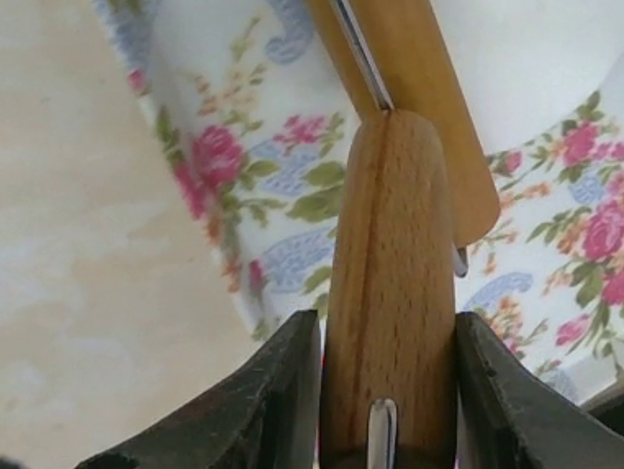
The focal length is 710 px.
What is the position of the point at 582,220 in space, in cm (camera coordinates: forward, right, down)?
(29.0, 11.5, -0.6)

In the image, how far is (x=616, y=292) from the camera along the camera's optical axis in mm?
328

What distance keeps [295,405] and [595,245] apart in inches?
8.78

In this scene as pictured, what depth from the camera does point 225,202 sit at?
218 mm

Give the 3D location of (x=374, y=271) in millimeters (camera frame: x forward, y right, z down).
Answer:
(134, 12, 7)

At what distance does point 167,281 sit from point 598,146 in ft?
0.564

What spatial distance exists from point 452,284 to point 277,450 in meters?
0.053

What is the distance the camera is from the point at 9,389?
0.227 m

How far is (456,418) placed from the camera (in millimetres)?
122

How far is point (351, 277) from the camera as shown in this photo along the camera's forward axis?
0.136 metres

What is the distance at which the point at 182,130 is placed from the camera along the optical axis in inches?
7.94

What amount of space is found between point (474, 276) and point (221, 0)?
0.147 meters

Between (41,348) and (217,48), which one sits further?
(41,348)

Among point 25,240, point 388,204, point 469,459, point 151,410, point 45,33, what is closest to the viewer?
point 469,459

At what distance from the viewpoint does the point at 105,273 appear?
21.9 centimetres

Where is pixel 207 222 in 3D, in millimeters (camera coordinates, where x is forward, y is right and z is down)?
(211, -29, -4)

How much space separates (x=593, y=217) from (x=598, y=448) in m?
0.235

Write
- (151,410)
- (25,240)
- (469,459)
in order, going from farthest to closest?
1. (151,410)
2. (25,240)
3. (469,459)

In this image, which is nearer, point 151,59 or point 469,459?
point 469,459

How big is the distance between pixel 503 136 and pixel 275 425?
0.171 meters

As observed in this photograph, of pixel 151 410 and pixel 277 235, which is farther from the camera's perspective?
pixel 151 410

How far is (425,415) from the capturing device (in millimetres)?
114

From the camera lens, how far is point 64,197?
7.97 inches
